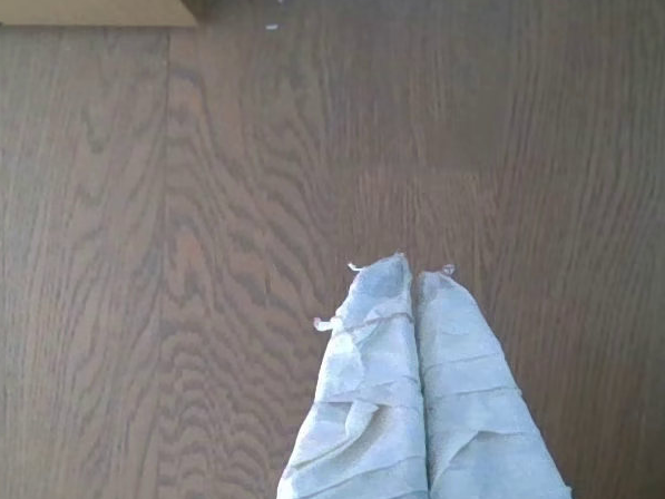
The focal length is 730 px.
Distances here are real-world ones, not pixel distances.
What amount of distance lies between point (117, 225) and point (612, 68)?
0.42m

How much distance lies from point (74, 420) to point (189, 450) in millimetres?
103

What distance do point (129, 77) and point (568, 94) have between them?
0.35 m

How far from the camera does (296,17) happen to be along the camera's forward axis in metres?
0.59

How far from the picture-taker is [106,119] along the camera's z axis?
601mm

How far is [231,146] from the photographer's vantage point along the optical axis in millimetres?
598

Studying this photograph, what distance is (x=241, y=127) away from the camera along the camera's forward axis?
1.960ft

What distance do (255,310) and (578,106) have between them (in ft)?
1.01

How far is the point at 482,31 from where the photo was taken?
58.8 cm

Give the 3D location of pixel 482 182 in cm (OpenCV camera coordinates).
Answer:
(12.2, -5.3, 59.1)

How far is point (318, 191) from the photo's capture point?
597 mm

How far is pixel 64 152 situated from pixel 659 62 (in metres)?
0.48

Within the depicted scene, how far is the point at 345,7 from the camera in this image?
1.939 feet

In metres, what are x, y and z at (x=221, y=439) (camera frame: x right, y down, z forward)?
(-0.095, 0.162, 0.607)

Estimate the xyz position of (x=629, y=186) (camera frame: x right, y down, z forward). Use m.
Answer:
(0.240, -0.050, 0.588)

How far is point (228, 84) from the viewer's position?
0.60 m

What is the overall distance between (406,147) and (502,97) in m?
0.09

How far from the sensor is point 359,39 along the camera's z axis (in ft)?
1.94
